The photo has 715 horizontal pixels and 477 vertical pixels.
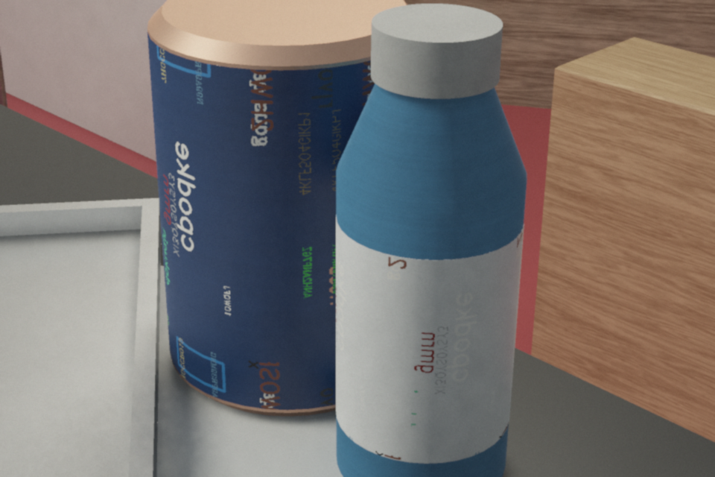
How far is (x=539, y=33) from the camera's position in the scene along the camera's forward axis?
2912 millimetres

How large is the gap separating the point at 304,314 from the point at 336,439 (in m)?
0.04

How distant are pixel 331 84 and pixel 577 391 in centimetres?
12.5

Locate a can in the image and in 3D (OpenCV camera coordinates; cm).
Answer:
(255, 189), at (-2.6, -1.3, 32.1)

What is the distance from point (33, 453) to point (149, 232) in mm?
116

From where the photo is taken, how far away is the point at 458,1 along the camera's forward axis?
2.92 meters

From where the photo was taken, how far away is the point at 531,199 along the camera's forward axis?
252.8cm

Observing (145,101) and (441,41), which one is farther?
(145,101)

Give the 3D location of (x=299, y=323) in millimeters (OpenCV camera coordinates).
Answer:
(-16, 23, 339)

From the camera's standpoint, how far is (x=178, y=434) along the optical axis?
1.144 feet

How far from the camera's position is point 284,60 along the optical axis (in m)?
0.31

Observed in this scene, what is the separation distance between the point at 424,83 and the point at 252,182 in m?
0.06

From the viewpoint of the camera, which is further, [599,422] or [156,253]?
[156,253]

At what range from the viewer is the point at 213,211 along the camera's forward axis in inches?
12.93

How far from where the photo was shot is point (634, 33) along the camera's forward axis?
2859 mm

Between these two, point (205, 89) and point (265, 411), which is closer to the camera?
point (205, 89)

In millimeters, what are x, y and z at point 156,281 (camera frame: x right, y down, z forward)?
(-65, 14, 402)

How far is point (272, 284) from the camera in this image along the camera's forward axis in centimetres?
33.3
